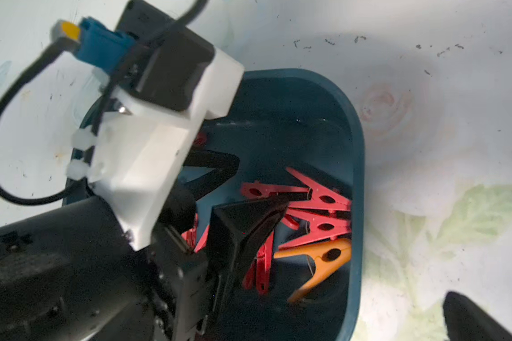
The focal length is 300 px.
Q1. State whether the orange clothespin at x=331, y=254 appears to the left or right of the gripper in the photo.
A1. right

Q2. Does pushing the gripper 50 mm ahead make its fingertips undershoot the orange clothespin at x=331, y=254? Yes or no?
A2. yes

